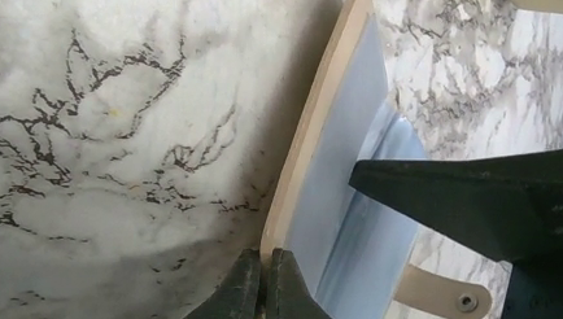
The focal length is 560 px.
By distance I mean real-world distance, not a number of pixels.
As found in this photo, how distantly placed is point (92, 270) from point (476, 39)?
0.851 feet

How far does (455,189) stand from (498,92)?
223mm

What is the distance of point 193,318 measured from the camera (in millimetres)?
95

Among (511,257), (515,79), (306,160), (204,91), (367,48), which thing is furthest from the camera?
(515,79)

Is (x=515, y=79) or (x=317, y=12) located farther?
(x=515, y=79)

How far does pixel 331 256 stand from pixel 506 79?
24.4 cm

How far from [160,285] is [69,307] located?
27 millimetres

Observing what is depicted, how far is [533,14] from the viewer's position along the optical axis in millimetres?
417

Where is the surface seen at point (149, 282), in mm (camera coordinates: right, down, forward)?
(-33, 30, 139)

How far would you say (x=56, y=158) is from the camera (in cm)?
11.0

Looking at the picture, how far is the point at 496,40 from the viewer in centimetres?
34.9

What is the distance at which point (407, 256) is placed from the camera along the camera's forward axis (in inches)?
10.65

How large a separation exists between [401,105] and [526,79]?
0.249 meters

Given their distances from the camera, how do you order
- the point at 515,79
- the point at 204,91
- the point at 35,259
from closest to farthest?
the point at 35,259, the point at 204,91, the point at 515,79

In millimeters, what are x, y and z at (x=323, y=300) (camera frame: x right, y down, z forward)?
(17, 55, 218)

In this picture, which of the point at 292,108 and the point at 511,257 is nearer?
the point at 292,108

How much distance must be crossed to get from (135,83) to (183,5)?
2.1 centimetres

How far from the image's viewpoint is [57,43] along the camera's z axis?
0.105m

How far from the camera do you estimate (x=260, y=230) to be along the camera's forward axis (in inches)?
6.88

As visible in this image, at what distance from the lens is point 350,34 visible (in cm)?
17.0

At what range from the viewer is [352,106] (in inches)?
7.28

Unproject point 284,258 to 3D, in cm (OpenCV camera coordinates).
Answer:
(0.1, 2.4, 13.3)

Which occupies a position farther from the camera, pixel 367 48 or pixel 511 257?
pixel 511 257
